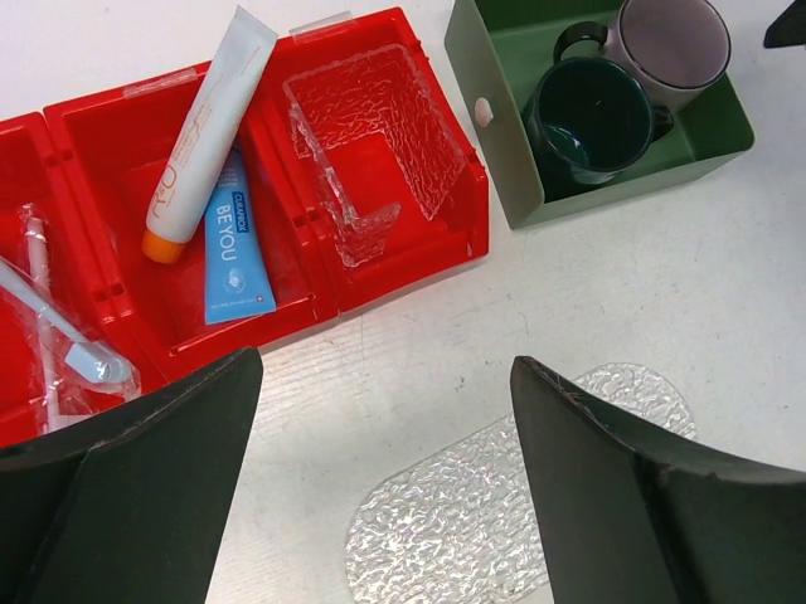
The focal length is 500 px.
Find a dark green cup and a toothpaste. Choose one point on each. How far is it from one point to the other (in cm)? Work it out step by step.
Dark green cup: at (592, 120), depth ≈ 38.7 cm
Toothpaste: at (222, 100), depth ≈ 29.8 cm
Gap across the image ≈ 26.0 cm
Depth gap = 38.7 - 29.8 = 8.9 cm
Distance = √(gap across the image² + depth gap²) = √(26.0² + 8.9²) = 27.5 cm
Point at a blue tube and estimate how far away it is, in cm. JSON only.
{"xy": [236, 286], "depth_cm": 32.2}
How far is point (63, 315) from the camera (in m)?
0.306
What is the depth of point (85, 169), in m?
0.295
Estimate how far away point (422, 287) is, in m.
0.386
